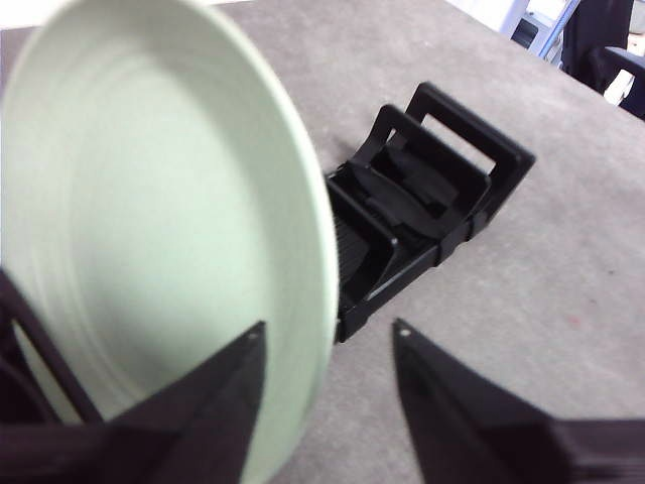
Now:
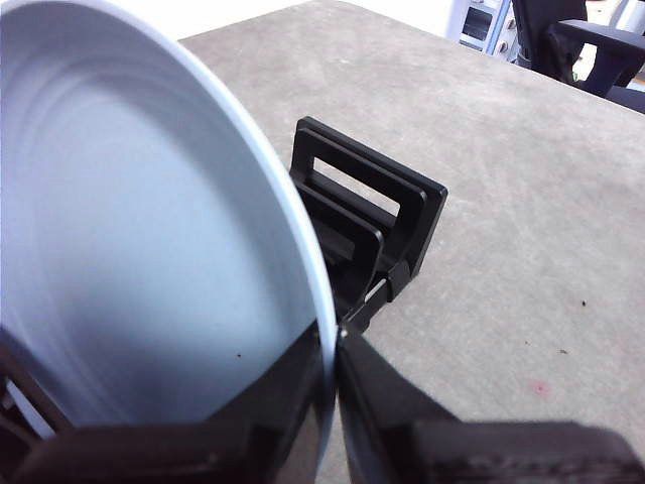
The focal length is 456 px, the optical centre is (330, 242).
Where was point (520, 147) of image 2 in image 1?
[571, 146]
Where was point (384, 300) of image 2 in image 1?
[463, 239]
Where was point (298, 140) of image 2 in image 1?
[418, 99]
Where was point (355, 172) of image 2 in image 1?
[462, 133]
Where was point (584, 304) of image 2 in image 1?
[611, 272]
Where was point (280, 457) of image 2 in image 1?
on the gripper
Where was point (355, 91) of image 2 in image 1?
[437, 71]
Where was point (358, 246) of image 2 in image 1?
[465, 187]
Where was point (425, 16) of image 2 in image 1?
[484, 17]
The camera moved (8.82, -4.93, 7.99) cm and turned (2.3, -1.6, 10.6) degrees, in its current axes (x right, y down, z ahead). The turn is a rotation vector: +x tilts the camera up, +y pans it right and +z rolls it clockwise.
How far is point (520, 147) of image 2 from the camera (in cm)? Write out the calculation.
Same point in image 1: (571, 146)
Lens distortion: small
Without the rotation = (571, 146) rotated by (-2.3, 1.6, -10.6) degrees = (565, 120)
Disparity in x = 565 - 520 = 45 px
Pixels from centre = 565 - 330 = 235 px
Depth = (focal length × move right - pixels from centre × move ahead) / disparity = (456 × 8.82 - 235 × 7.99) / 45 = (4021.92 - 1877.65) / 45 = 2144.27 / 45 = 47.7 cm
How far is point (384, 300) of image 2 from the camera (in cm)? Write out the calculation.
Same point in image 1: (463, 239)
Lens distortion: small
Without the rotation = (463, 239) rotated by (-2.3, 1.6, -10.6) degrees = (476, 231)
Disparity in x = 476 - 384 = 92 px
Pixels from centre = 476 - 330 = 146 px
Depth = (focal length × move right - pixels from centre × move ahead) / disparity = (456 × 8.82 - 146 × 7.99) / 92 = (4021.92 - 1166.54) / 92 = 2855.38 / 92 = 31.0 cm
